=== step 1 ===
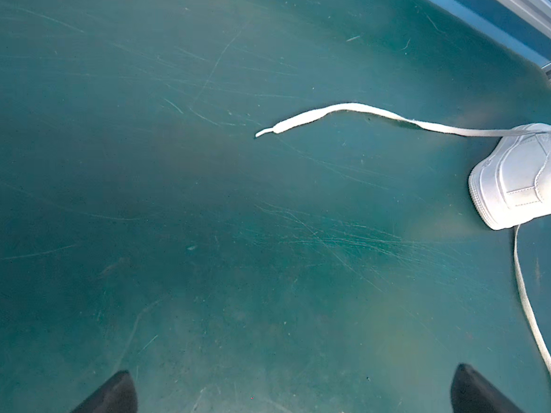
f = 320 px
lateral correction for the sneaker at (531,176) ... right
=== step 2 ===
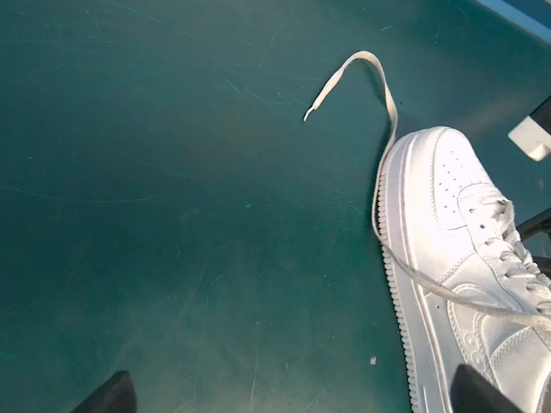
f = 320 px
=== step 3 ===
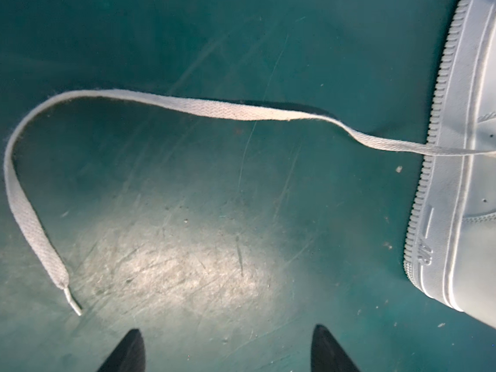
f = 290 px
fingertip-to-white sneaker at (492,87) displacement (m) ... right 0.184, up 0.046, forward 0.138
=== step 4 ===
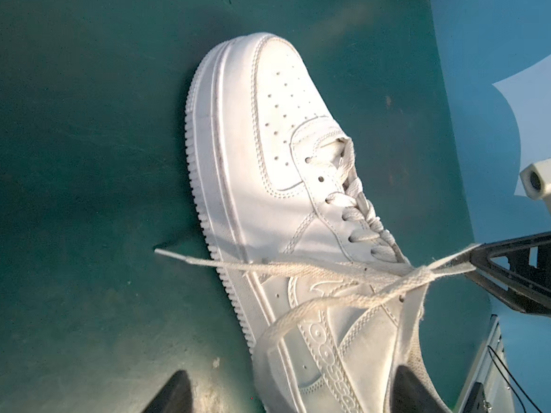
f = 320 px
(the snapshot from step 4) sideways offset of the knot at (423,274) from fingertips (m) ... right 0.075
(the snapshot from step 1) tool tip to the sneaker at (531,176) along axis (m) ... 0.246
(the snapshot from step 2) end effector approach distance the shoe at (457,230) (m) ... 0.143
